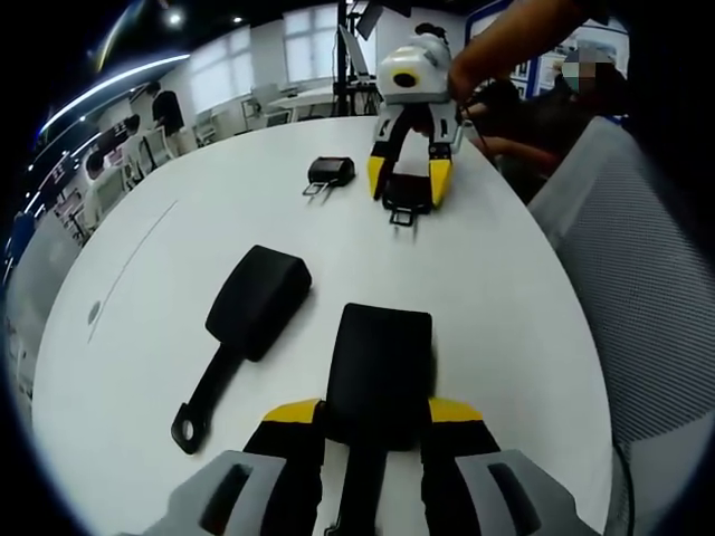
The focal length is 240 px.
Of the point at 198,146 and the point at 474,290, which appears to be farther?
the point at 198,146

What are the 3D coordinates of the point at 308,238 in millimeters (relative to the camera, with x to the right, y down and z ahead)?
(-54, -43, 210)

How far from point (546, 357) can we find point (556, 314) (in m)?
0.044

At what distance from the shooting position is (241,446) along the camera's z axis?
0.101 metres

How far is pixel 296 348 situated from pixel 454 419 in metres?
0.104

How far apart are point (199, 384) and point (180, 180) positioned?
53.5cm

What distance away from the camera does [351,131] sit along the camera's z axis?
1.455ft

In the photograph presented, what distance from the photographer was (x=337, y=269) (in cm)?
18.4

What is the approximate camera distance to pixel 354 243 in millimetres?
202

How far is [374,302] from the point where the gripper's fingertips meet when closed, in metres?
0.067

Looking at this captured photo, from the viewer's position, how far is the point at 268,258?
0.153 m

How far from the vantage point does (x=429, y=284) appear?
172mm

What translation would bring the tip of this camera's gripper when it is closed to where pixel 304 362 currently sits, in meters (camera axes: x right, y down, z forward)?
(-0.043, -0.011, 0.022)

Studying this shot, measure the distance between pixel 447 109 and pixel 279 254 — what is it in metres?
0.232

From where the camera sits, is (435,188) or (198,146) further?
(198,146)

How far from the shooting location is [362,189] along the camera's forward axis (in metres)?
0.262

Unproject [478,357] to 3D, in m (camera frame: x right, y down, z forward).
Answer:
(0.070, 0.046, 0.134)

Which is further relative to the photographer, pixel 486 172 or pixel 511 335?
pixel 486 172

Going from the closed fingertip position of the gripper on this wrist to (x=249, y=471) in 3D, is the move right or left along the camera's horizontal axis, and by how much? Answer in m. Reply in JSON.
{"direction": "left", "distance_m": 0.039}

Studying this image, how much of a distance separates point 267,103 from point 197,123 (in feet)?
7.048

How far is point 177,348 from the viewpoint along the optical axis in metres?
0.139

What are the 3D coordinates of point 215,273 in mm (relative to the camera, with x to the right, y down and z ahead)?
(-143, -11, 188)

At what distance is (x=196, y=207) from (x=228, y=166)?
15.3 cm

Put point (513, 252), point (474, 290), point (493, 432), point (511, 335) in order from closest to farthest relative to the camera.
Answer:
1. point (493, 432)
2. point (511, 335)
3. point (474, 290)
4. point (513, 252)

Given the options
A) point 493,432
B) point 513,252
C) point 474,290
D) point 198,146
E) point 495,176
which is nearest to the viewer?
point 493,432

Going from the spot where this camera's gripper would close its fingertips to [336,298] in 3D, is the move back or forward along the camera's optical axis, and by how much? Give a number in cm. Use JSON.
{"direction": "forward", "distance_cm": 5.1}

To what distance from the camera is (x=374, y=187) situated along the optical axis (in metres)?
0.237
